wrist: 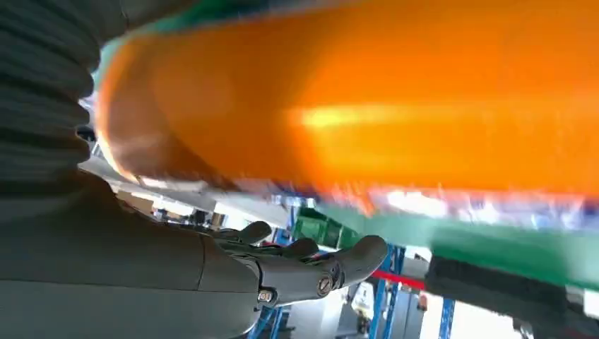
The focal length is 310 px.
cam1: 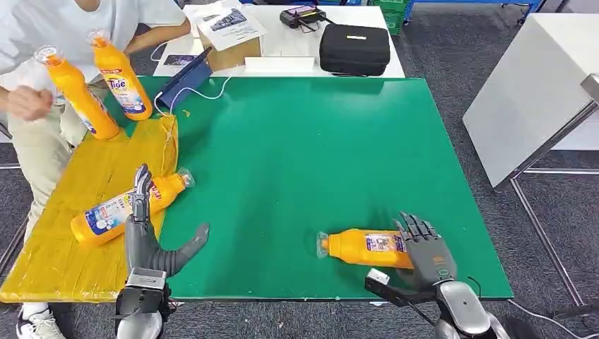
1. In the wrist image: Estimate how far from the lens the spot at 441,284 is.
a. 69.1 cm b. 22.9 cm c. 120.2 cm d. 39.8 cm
a. 69.1 cm
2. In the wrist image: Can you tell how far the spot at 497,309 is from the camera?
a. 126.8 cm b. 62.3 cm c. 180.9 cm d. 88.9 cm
b. 62.3 cm
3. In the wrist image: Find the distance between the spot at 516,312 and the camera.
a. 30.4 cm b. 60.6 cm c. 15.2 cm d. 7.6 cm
b. 60.6 cm
